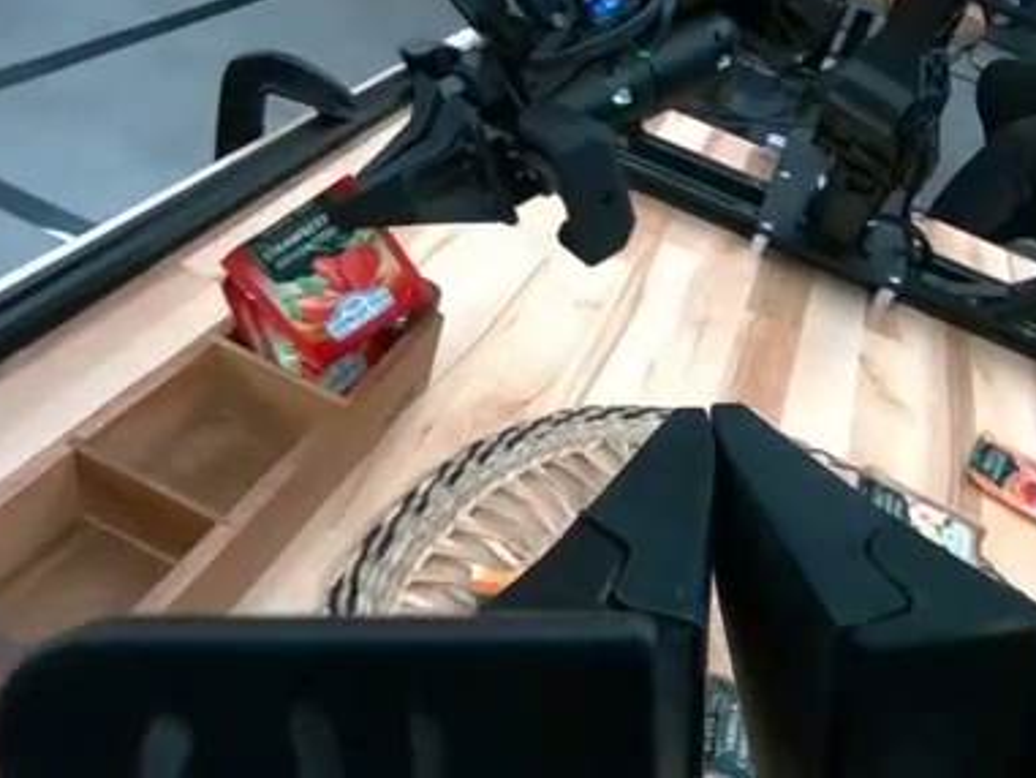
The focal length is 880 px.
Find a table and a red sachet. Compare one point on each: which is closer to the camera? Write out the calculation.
Table: pixel (847, 393), depth ~ 59.3 cm
Red sachet: pixel (324, 300), depth ~ 40.9 cm
Depths: 40.9 < 59.3
Answer: red sachet
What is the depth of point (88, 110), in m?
2.11
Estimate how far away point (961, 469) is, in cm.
56.5
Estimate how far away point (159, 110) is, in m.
2.21
